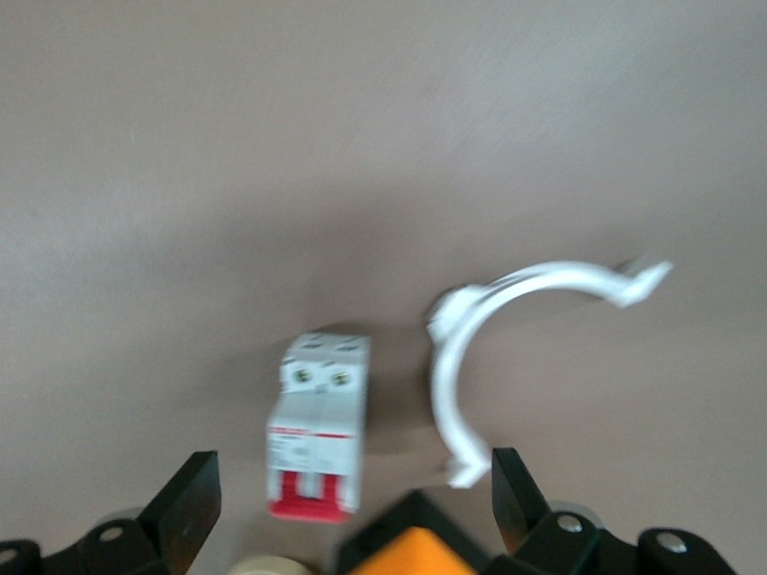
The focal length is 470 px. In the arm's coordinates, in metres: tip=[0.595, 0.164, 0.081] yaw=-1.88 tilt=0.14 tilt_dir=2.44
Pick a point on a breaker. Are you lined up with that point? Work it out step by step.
Breaker: pixel (318, 442)
Going straight down, the gripper lands at: (368, 388)
Error right in the image ≈ -0.020 m
Error up in the image ≈ -0.013 m
Image right, in the arm's axes = (cos(yaw), sin(yaw)) = (cos(-1.88), sin(-1.88)) = (-0.304, -0.953)
Image up, in the arm's axes = (-sin(yaw), cos(yaw)) = (0.953, -0.304)
Move = error right × image right + error up × image up = -0.020 × (-0.304, -0.953) + (-0.013) × (0.953, -0.304) = (-0.006, 0.023) m
Goal = tip + move = (0.595, 0.164) + (-0.006, 0.023) = (0.589, 0.187) m
Distance to move = √((-0.006)² + 0.023²) = 0.024 m
Lined up (within 0.02 m)? 0.024 ≥ 0.02, so no
